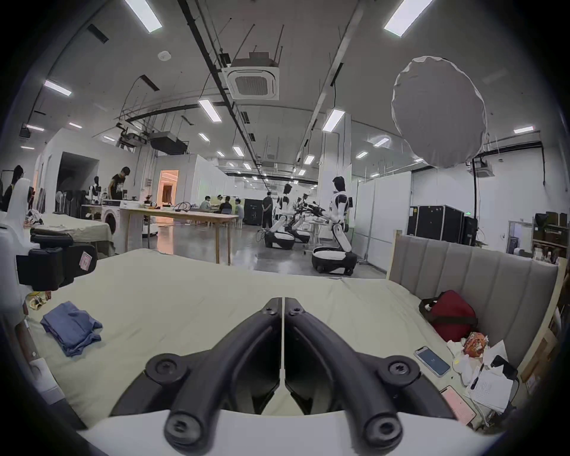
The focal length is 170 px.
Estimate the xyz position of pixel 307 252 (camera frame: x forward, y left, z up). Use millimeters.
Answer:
(3868, -510, -564)

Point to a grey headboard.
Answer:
[477,278]

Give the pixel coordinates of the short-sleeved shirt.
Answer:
[73, 327]

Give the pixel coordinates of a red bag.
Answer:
[451,314]

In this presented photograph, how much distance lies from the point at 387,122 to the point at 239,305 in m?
7.678

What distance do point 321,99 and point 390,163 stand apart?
21.272 ft

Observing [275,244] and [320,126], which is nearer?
[275,244]

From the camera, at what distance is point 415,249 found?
83.1cm

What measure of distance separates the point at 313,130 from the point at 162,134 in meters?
6.192

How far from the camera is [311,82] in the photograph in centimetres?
383.8

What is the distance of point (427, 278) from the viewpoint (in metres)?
0.677

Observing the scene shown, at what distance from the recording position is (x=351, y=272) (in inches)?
97.44

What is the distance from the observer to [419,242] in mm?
803

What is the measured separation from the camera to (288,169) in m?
8.457

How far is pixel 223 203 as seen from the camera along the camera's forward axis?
6117mm

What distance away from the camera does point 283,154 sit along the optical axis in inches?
338.38

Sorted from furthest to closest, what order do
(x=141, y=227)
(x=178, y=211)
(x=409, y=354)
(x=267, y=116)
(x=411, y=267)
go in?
1. (x=267, y=116)
2. (x=141, y=227)
3. (x=178, y=211)
4. (x=411, y=267)
5. (x=409, y=354)

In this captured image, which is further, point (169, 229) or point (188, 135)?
point (188, 135)

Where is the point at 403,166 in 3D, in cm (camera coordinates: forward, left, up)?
(753.4, -666.5, 348.7)

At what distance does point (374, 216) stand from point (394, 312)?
2.872m
